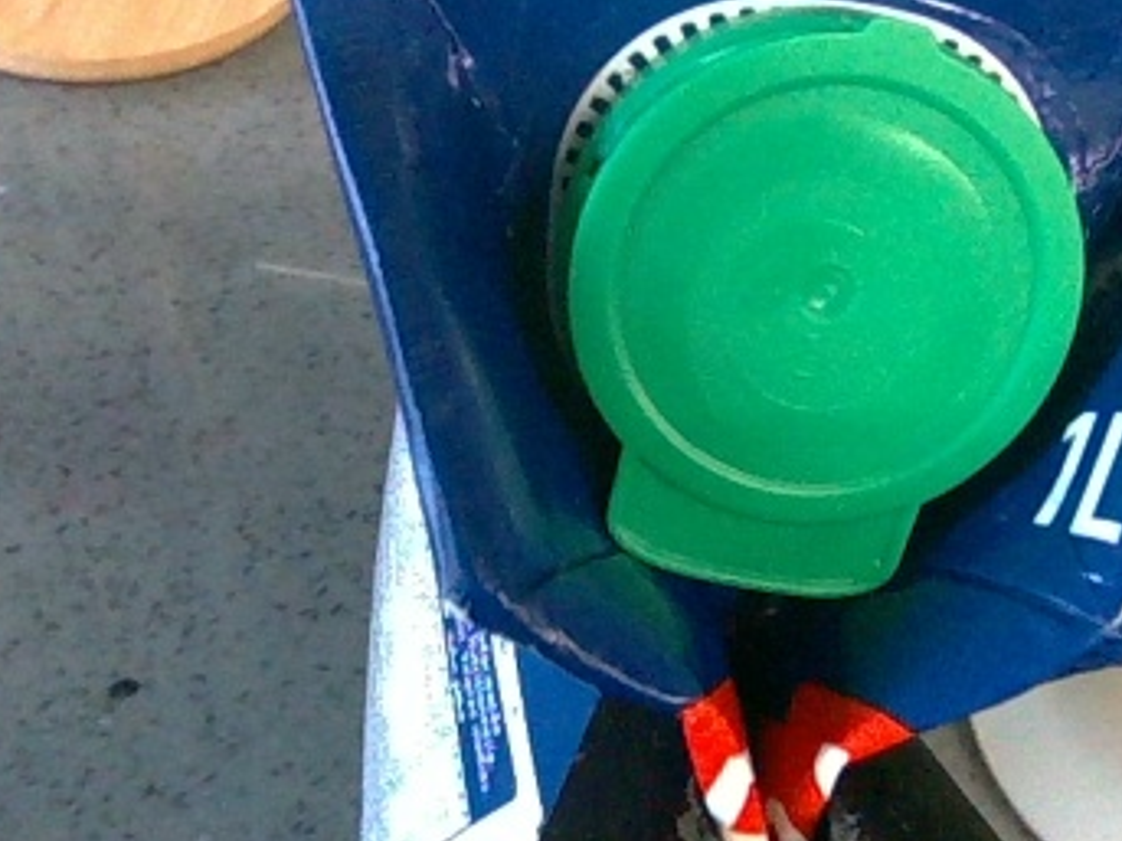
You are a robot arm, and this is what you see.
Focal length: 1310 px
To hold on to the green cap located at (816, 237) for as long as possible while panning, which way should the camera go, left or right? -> Right
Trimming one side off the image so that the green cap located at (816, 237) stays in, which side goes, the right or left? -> Left
